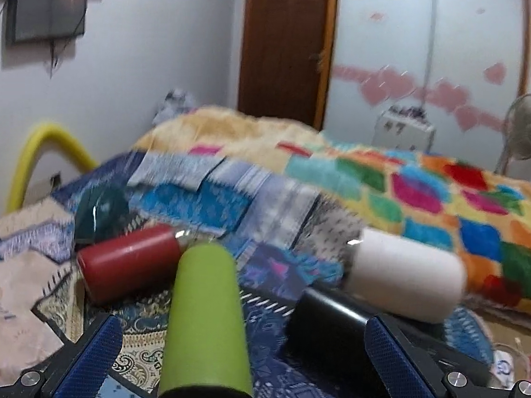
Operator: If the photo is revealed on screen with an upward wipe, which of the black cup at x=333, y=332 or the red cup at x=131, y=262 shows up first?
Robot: the black cup
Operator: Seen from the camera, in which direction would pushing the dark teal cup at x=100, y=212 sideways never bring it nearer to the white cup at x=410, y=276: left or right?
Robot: left
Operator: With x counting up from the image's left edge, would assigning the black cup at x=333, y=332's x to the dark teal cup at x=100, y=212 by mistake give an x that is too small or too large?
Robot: too large
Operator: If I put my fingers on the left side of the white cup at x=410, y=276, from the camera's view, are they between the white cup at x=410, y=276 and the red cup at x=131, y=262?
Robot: yes
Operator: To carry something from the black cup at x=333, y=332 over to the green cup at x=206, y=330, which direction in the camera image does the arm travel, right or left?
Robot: left
